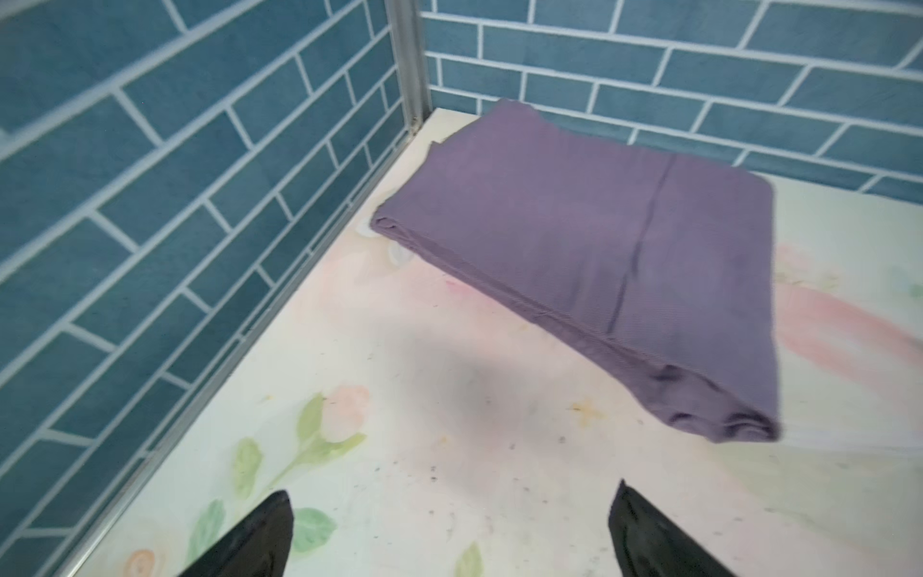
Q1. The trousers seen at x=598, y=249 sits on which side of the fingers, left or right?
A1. Right.

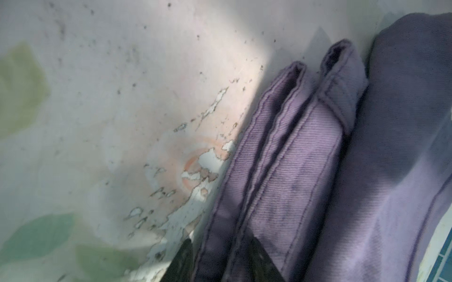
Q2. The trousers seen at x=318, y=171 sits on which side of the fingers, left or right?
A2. Right.

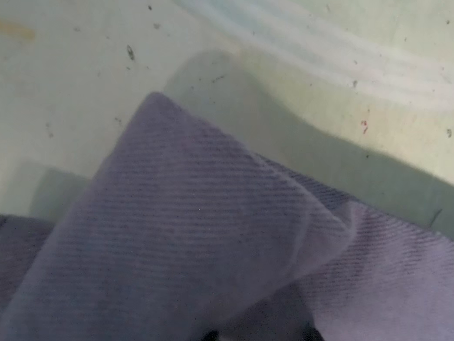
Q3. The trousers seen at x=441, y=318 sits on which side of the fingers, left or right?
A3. Right.

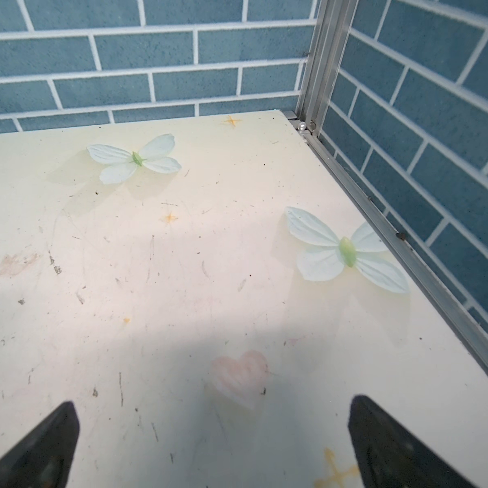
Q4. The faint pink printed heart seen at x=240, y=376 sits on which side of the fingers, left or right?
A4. Right.

